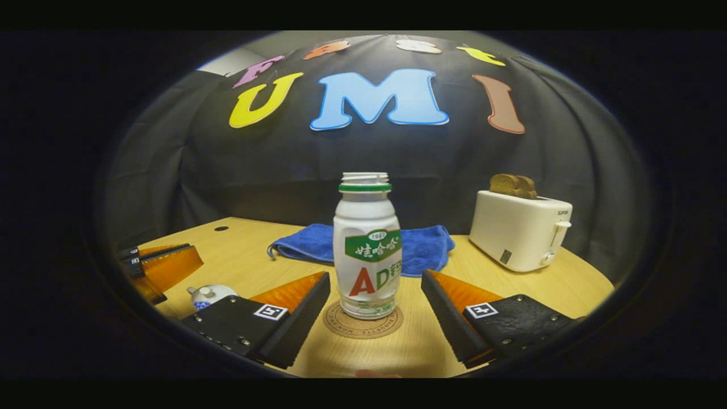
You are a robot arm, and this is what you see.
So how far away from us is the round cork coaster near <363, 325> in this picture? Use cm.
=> 15.7
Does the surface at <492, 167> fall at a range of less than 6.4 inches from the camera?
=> no
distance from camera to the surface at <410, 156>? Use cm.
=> 39.7
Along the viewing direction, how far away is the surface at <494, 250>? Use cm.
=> 26.2
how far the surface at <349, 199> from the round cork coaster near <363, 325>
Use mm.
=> 156
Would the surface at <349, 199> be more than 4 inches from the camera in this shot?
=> yes
